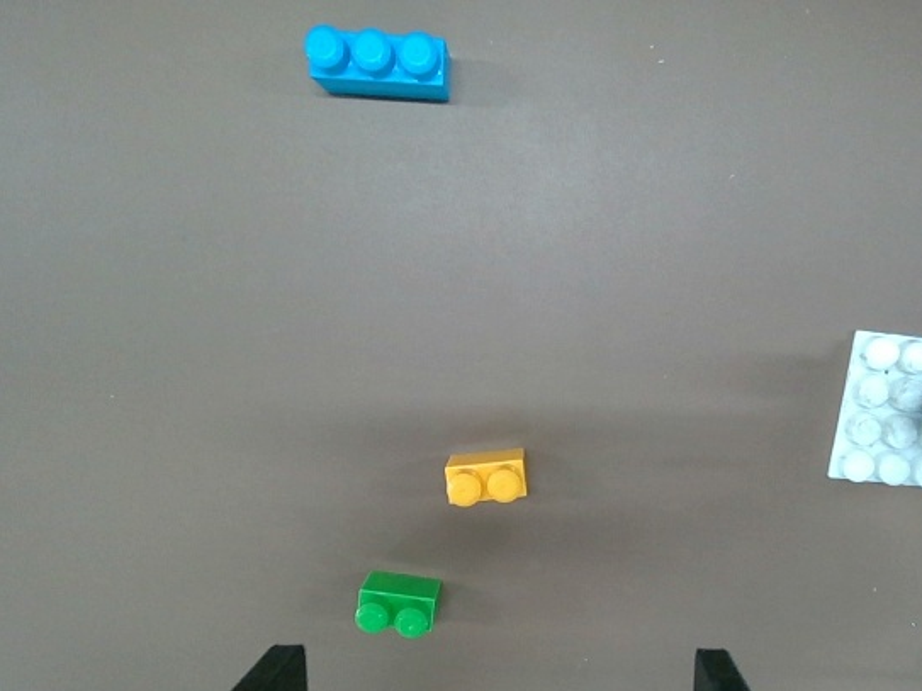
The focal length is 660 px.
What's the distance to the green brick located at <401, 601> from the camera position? Maybe 53 centimeters.
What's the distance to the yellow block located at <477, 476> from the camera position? Maybe 51 centimeters.
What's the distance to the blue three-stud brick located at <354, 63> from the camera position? Maybe 46 centimeters.
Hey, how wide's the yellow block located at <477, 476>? roughly 4 centimeters
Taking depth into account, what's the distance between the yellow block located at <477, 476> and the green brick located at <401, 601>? Estimated: 13 centimeters.
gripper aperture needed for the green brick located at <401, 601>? Best guess: 6 centimeters.
